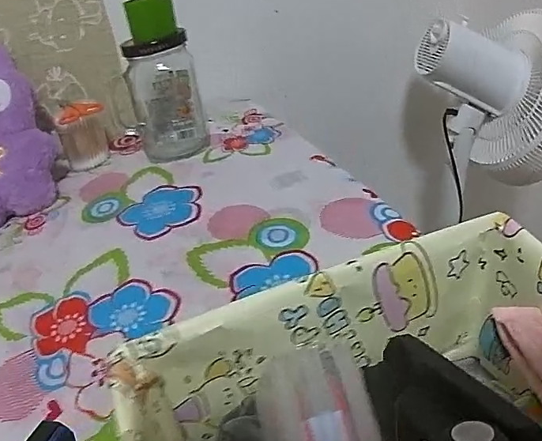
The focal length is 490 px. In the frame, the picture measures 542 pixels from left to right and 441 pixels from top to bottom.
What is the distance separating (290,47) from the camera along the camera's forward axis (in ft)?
2.236

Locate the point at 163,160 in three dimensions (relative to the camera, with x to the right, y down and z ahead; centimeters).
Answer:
(-12.1, -6.9, 53.8)

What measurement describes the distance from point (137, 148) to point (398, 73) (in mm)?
449

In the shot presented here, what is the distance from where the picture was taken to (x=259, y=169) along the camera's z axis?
493 millimetres

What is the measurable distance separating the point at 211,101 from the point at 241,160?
0.655 feet

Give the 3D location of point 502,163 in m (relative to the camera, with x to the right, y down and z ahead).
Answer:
(0.333, -0.091, 0.648)

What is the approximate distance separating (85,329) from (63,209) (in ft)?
0.656

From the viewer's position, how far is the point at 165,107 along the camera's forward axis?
1.647 feet

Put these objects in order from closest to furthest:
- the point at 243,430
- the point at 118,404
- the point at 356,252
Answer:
1. the point at 118,404
2. the point at 243,430
3. the point at 356,252

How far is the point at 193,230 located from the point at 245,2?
1.231 ft

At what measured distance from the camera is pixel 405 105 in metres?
0.811

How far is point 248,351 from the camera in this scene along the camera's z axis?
7.66 inches

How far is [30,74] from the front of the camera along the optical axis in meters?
0.549

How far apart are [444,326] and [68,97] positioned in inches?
21.45

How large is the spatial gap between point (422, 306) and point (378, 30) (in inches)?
24.22

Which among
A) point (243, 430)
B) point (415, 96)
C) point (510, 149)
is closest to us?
point (243, 430)

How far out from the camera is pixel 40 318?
0.346m

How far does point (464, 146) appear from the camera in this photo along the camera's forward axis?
2.279 feet

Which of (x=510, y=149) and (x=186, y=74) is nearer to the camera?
(x=186, y=74)

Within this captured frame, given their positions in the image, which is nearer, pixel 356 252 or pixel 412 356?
pixel 412 356

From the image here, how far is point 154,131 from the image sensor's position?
1.684 ft

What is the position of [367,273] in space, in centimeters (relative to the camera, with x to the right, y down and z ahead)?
(4.1, 2.2, 20.2)

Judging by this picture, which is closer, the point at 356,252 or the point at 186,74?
the point at 356,252
